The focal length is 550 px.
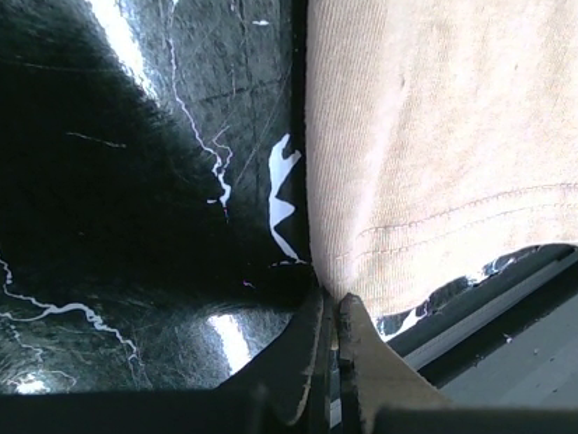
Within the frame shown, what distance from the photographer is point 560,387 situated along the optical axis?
0.268m

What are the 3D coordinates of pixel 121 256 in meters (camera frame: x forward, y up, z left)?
(0.116, -0.008, 0.034)

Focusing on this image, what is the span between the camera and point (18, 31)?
0.090 m

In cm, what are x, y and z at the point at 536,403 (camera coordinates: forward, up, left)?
(26.0, -9.4, -12.4)

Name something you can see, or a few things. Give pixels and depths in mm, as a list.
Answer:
- tan cloth [482,77]: 137 mm

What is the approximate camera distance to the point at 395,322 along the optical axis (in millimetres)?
173

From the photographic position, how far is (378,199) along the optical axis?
0.137 meters

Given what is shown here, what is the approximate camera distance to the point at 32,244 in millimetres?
106

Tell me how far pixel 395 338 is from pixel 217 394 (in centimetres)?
15.5

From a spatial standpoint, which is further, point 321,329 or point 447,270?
point 447,270

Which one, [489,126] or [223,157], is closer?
[223,157]

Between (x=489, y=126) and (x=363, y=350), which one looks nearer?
(x=363, y=350)

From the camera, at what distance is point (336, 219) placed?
0.131 m

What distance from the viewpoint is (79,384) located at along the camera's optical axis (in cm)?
12.5

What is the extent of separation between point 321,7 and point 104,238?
6.3 centimetres

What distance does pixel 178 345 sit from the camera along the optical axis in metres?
0.135

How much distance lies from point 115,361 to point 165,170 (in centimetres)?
4.7
